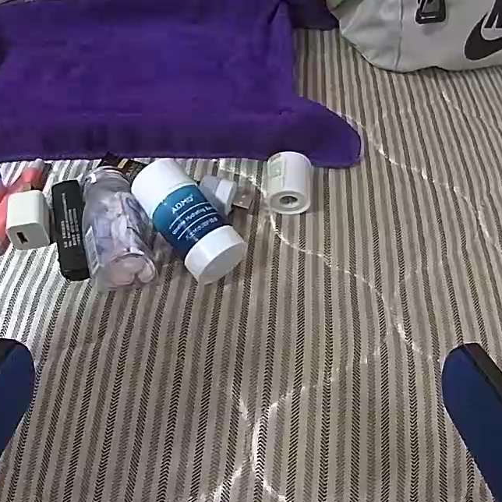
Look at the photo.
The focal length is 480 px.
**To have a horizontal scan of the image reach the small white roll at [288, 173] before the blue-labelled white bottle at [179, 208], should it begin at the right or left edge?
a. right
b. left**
a.

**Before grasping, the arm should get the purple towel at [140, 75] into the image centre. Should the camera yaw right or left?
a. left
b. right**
a.

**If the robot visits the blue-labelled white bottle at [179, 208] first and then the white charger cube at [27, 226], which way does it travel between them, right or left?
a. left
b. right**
a.

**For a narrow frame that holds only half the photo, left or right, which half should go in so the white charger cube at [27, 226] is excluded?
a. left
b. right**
b.

